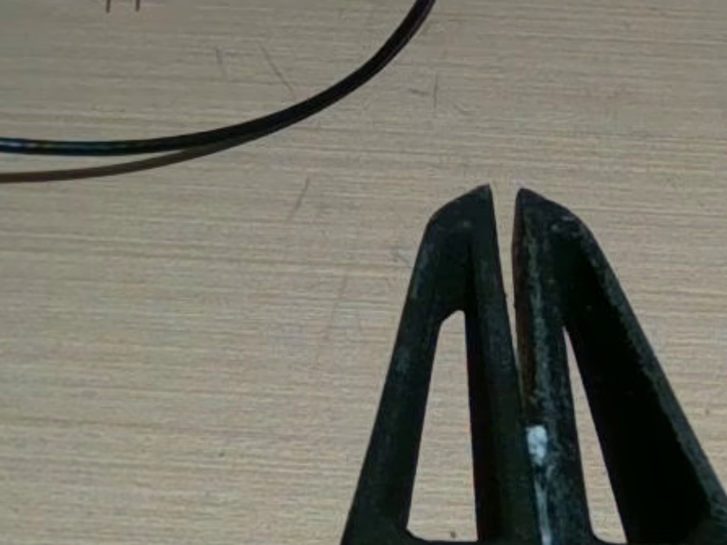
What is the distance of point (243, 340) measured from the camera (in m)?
0.355

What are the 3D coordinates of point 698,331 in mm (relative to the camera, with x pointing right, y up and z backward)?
(114, -20, -354)

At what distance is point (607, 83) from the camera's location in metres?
0.440

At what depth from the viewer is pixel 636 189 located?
1.308 ft

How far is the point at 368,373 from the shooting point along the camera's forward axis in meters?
0.343

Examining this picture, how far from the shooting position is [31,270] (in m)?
0.377

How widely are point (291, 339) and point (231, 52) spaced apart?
159 mm

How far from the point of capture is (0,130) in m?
0.426

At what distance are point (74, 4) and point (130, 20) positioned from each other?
0.030 metres

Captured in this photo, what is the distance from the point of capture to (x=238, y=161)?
41.2cm

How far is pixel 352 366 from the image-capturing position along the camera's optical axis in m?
0.345

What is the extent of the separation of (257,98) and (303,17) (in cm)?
5.7

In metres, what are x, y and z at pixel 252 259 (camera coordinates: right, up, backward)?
(-0.040, 0.005, -0.377)

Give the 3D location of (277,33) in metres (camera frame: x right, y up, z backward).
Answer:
(-0.038, 0.105, -0.464)

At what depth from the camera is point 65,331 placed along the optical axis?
359 millimetres

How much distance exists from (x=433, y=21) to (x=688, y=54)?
0.113 m
